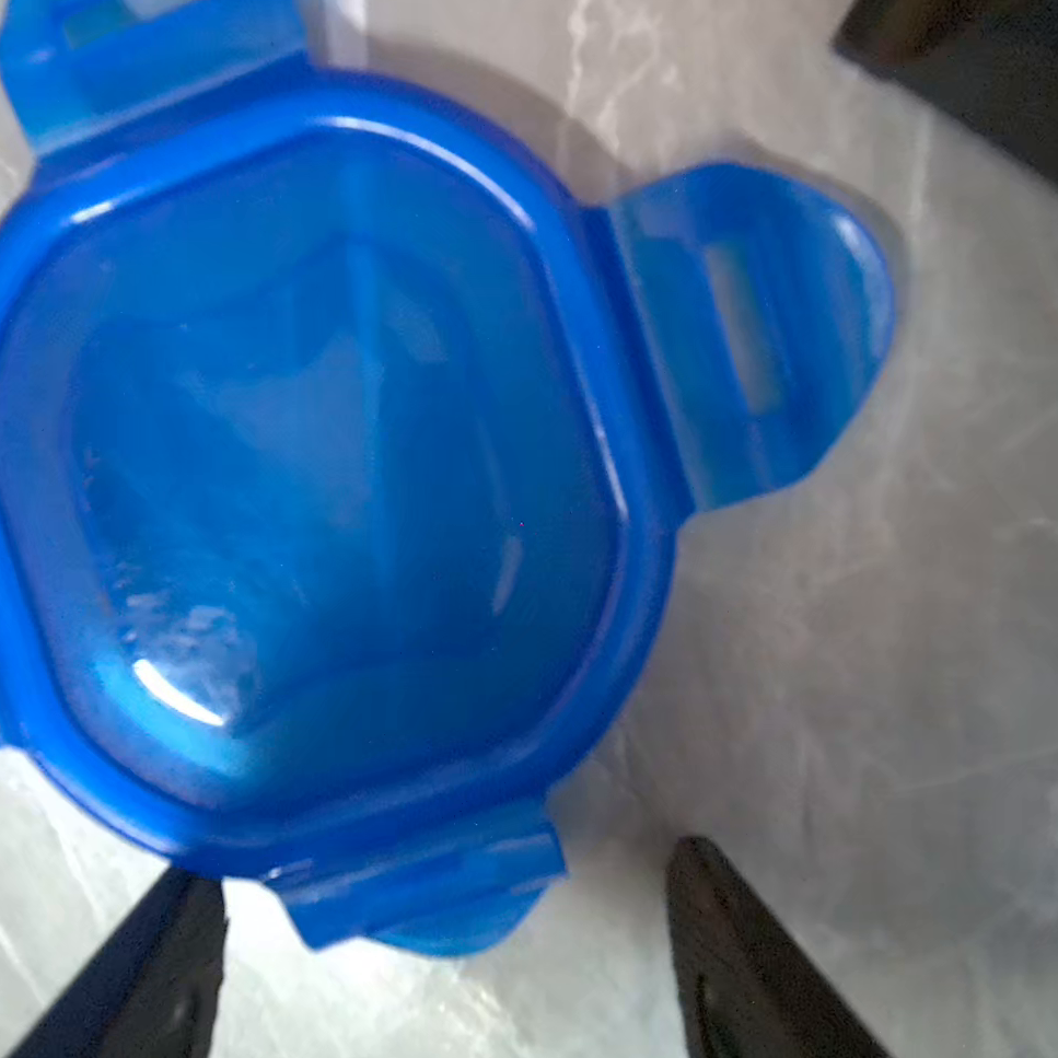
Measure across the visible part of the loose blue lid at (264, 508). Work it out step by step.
Physical size ≈ 8.6 cm
Edges: (102, 822), (470, 113)
Size in pixels = sqrt((470 - 102)^2 + (822 - 113)^2) = 799 px
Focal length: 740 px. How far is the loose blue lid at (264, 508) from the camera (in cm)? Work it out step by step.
Distance = focal length * physical size / size in pixels = 740 * 8.6 / 799 = 8.0 cm
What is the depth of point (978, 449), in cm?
8.6
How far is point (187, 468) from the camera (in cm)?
8.6
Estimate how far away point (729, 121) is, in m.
0.083
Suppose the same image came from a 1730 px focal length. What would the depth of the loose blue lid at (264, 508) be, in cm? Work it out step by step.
Distance = focal length * physical size / size in pixels = 1730 * 8.6 / 799 = 18.6 cm
